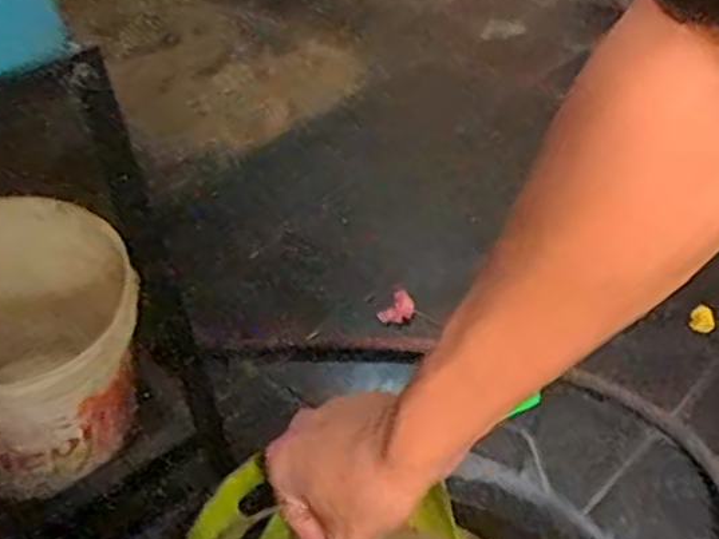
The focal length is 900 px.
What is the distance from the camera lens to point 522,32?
1849 mm

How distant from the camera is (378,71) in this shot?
1776mm

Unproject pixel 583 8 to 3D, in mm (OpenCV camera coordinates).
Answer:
(458, -534, 1839)

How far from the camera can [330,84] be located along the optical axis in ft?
5.963

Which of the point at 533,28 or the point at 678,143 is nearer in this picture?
the point at 678,143

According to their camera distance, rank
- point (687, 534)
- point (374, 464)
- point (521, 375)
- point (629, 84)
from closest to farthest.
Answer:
point (629, 84)
point (521, 375)
point (374, 464)
point (687, 534)

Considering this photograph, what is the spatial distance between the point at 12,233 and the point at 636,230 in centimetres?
61.3

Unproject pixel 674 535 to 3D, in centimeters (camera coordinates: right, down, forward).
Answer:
(30.0, 25.4, 85.4)

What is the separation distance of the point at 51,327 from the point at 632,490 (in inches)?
23.30

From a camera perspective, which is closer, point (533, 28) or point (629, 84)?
point (629, 84)

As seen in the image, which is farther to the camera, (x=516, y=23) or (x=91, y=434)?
(x=516, y=23)

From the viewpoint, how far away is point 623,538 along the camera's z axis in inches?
33.78

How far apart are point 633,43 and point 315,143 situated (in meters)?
1.147

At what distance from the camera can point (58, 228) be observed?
0.812 m

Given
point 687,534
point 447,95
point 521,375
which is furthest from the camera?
point 447,95

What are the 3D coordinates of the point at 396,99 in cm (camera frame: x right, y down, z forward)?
(6.7, -30.2, 160.4)

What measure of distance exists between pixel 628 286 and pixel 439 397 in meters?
0.103

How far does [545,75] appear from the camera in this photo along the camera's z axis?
1766 millimetres

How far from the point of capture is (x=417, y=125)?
5.051 feet

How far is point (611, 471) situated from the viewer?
2.969 feet

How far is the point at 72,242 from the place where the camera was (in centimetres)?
82.9

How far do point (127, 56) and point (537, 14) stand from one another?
2.783 ft

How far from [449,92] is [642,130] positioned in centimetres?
143.7
